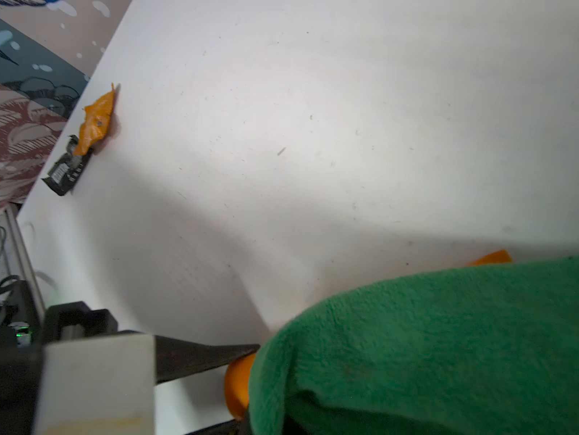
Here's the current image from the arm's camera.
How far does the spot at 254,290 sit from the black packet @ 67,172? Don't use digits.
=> thirty-four centimetres
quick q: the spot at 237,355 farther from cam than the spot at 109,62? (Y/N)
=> N
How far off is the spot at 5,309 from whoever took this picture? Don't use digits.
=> twenty-nine centimetres
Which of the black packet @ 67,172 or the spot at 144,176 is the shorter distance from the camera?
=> the spot at 144,176
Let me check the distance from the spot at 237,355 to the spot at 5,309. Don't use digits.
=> thirty-eight centimetres
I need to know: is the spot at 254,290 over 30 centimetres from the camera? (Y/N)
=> N
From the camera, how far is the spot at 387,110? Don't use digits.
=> fifteen centimetres
